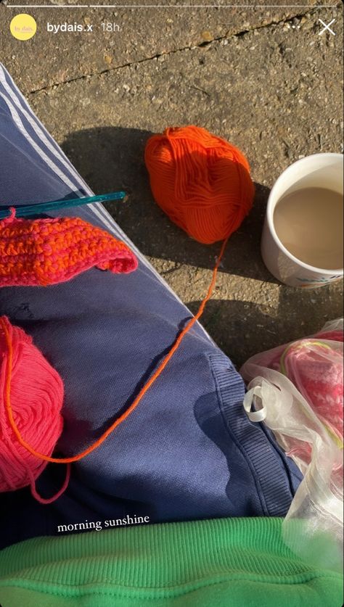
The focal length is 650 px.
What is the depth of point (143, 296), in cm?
55.4
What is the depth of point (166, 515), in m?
0.480
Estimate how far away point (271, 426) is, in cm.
51.6
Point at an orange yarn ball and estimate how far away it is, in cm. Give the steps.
Location: (199, 181)
Endpoints: (163, 133), (236, 229)
Size in pixels = sqrt((236 - 163)^2 + (229 - 133)^2) = 121 px
Actual size ≈ 11.0 cm
Distance from the camera = focal length * actual size / size in pixels = 650 * 11.0 / 121 = 59.1 cm
